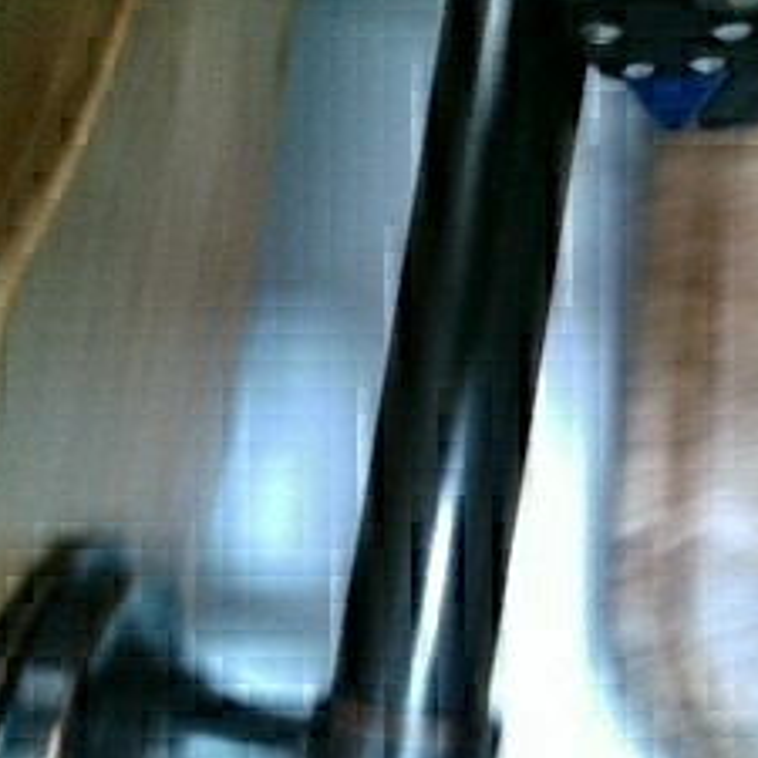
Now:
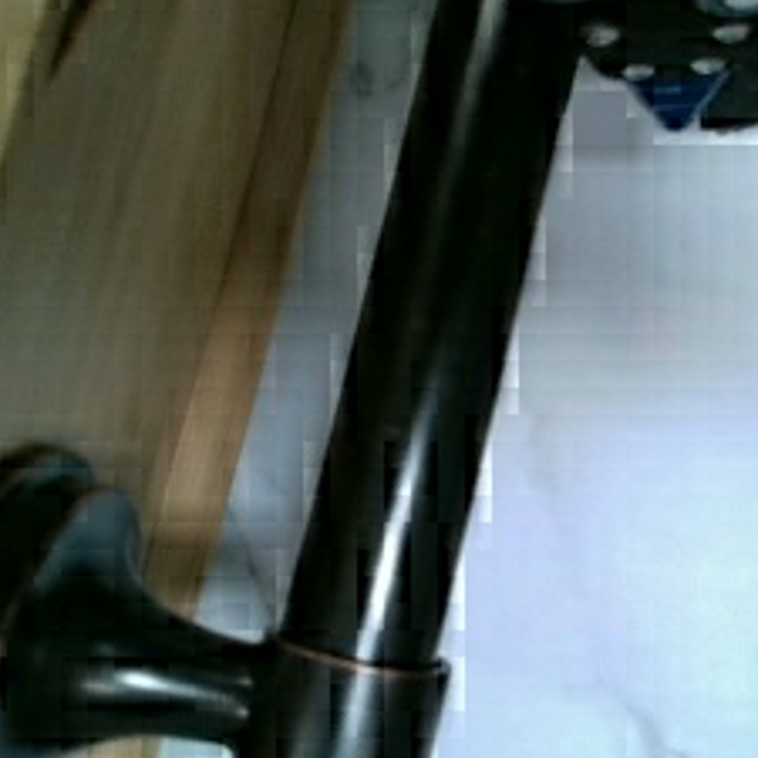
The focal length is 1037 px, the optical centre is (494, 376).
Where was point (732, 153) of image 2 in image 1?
hidden
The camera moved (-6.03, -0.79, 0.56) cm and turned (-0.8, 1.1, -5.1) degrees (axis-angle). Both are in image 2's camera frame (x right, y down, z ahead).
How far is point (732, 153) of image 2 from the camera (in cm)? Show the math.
In image 1: hidden, so can't triangulate
Estimated depth ≈ 23.1 cm
